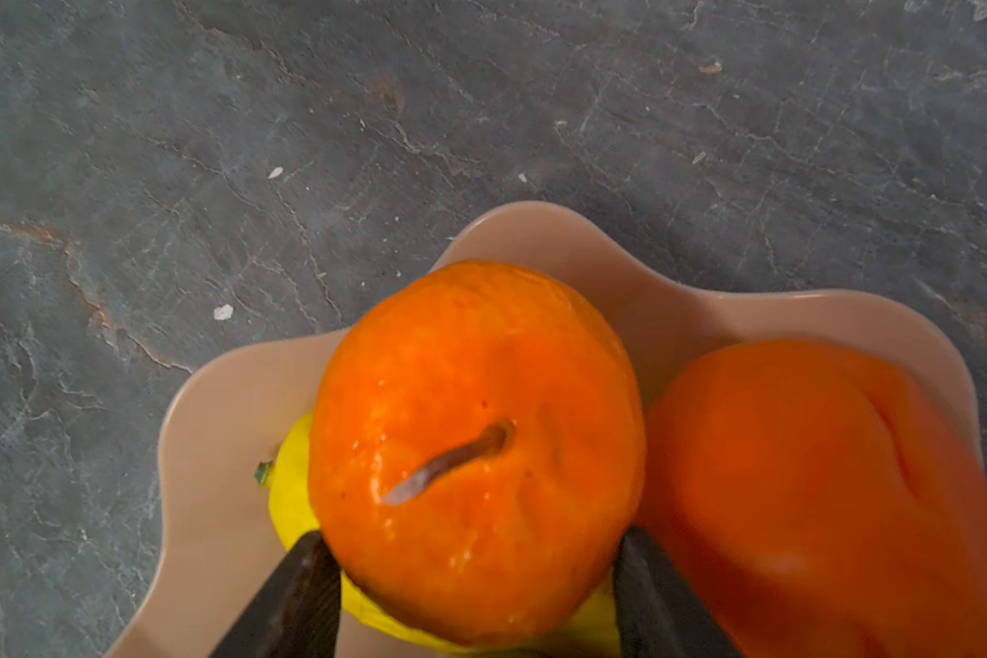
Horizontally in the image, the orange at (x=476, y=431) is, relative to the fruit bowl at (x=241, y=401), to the right.
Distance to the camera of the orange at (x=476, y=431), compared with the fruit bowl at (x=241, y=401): closer.
